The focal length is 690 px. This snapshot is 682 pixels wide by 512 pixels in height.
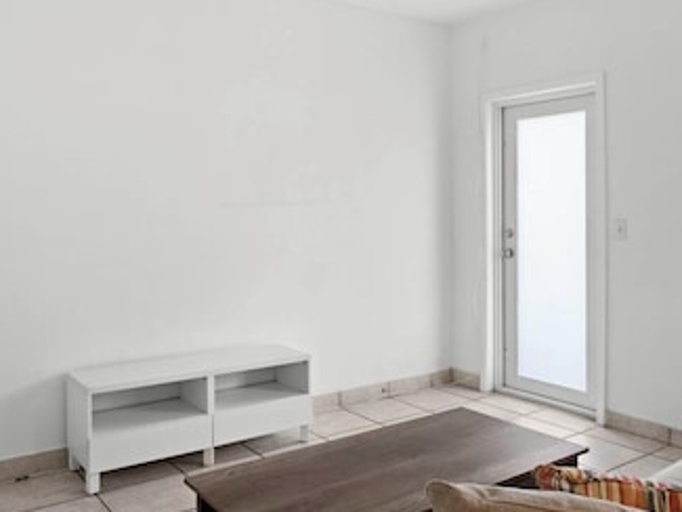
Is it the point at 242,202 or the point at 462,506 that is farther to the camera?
the point at 242,202

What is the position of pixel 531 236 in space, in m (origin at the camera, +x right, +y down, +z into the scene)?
(1.27, -0.14, 4.61)

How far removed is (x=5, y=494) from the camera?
319cm

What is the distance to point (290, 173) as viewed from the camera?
424cm

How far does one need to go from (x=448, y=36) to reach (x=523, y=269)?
1.75 meters

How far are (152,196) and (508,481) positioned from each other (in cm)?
238

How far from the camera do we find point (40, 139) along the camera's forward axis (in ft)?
10.9

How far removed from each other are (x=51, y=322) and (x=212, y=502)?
1803mm

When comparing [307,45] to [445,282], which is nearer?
[307,45]

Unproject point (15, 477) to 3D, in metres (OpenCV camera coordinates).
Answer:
(-1.51, 1.01, 3.35)

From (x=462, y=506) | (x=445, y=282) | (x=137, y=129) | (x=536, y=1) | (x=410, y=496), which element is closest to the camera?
(x=462, y=506)

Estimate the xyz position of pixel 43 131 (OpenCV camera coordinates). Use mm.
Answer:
(-1442, -611, 3338)

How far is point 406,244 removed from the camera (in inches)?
190

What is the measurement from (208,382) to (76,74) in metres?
1.67

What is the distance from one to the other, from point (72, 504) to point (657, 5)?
3779 mm

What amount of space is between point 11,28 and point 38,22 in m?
0.13

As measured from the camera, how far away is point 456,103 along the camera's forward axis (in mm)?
4908

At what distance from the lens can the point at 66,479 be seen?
335 centimetres

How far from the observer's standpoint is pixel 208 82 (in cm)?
385

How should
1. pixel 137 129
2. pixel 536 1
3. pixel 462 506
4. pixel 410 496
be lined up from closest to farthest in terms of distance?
pixel 462 506
pixel 410 496
pixel 137 129
pixel 536 1

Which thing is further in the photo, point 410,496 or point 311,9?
point 311,9

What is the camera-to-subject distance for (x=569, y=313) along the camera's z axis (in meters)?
4.40

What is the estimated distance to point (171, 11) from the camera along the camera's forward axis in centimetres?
368
